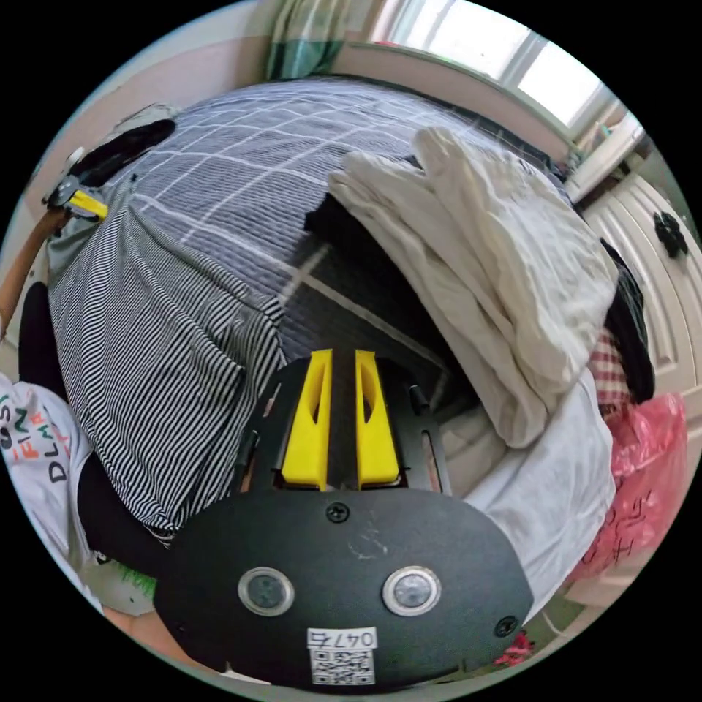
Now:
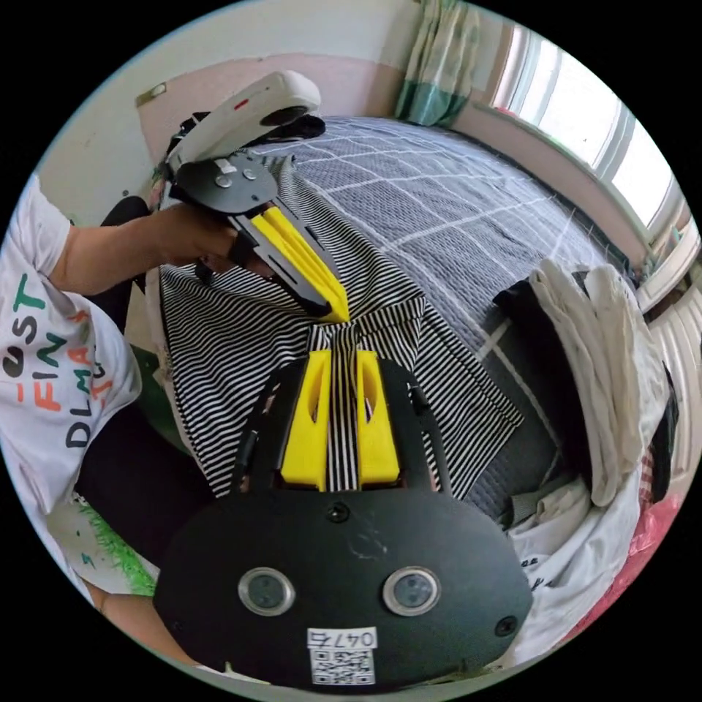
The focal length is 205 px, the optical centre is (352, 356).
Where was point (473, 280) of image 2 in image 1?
[284, 217]
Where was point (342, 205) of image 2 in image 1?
[166, 205]
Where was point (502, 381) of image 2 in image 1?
[319, 313]
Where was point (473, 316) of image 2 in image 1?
[278, 256]
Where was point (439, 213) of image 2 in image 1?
[264, 163]
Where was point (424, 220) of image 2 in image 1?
[242, 178]
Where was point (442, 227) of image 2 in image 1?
[261, 177]
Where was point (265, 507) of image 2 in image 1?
on the gripper
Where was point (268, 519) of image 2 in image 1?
on the gripper
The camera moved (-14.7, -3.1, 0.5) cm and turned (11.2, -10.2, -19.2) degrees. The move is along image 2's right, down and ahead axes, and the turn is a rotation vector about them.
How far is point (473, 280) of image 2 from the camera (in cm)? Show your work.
In image 1: (284, 217)
Lens distortion: too large to triangulate
Depth ≈ 23.1 cm
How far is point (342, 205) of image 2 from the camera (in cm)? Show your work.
In image 1: (166, 205)
Lens distortion: too large to triangulate
Depth ≈ 27.1 cm
